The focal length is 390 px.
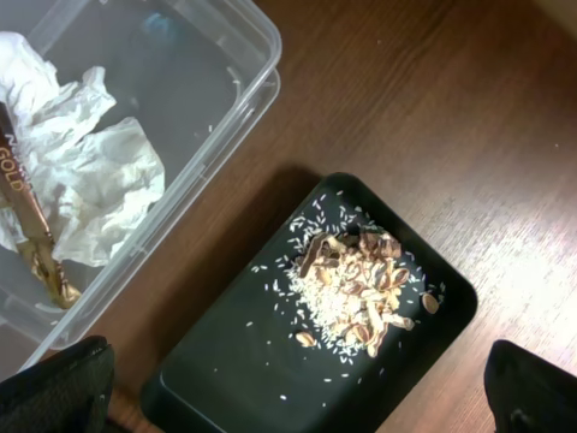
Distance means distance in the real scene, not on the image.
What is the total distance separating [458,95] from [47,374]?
15.79 inches

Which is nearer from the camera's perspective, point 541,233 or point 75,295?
point 75,295

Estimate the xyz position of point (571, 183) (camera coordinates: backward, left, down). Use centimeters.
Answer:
(-39.4, -29.3, -3.4)

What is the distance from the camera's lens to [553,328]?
1.310ft

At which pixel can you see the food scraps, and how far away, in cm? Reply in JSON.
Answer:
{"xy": [355, 283], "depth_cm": 36.3}

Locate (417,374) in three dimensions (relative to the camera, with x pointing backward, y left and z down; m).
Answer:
(-0.357, -0.120, 0.146)

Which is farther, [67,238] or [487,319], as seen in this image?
[487,319]

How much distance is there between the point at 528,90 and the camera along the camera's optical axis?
0.385 m

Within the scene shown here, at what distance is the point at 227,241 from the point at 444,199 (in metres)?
0.215

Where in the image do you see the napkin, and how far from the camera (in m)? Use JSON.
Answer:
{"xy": [96, 168], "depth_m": 0.328}

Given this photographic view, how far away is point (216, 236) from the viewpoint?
365mm

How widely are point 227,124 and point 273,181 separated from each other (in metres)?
0.108

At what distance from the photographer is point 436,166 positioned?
381 millimetres

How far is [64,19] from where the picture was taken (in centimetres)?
34.7

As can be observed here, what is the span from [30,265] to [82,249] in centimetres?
6.2

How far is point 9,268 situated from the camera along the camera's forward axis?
347 millimetres

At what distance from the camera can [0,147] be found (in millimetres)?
287

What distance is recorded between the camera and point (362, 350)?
37.8cm

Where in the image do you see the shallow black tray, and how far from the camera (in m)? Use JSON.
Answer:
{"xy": [216, 373], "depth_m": 0.369}

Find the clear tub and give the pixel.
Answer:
(259,54)

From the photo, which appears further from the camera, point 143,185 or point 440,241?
point 440,241
